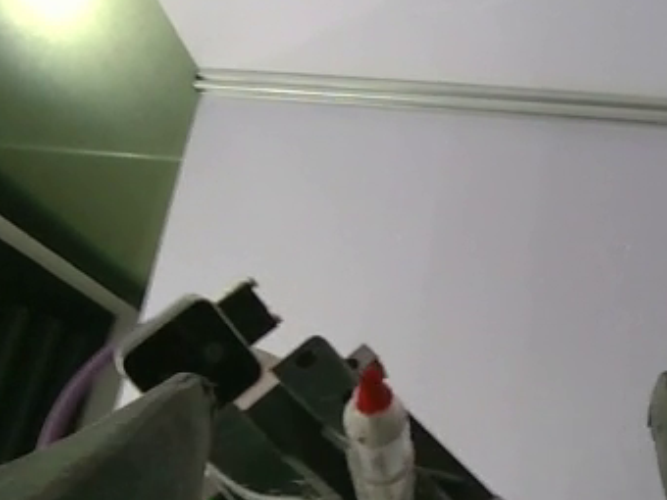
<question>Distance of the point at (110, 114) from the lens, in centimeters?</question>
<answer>Approximately 183.1 cm</answer>
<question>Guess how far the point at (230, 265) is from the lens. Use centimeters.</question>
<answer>Approximately 111.0 cm</answer>
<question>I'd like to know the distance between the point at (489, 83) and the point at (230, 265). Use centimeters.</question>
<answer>Approximately 44.2 cm</answer>
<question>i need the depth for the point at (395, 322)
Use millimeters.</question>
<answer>Approximately 999 mm</answer>
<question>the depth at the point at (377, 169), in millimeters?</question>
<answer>Approximately 1102 mm</answer>
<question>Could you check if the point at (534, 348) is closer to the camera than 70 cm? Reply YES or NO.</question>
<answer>NO</answer>
